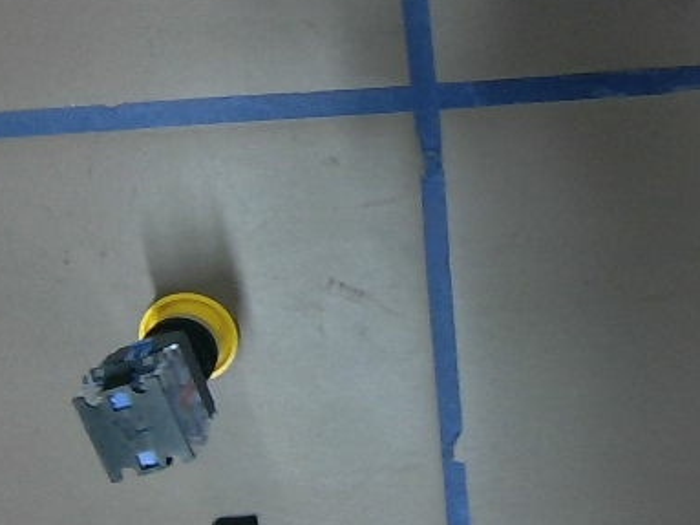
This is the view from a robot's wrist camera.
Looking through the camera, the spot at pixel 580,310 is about 0.349 m away.
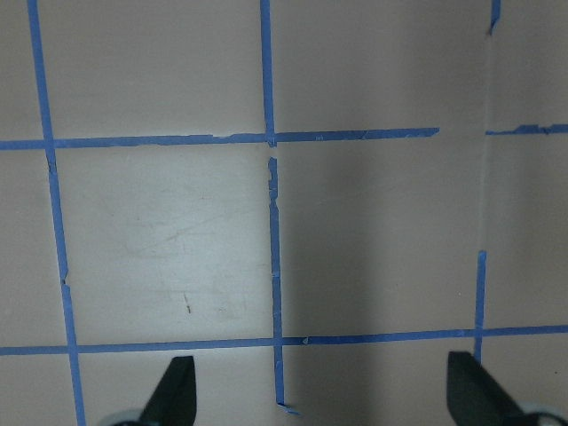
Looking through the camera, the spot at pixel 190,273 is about 0.477 m away.
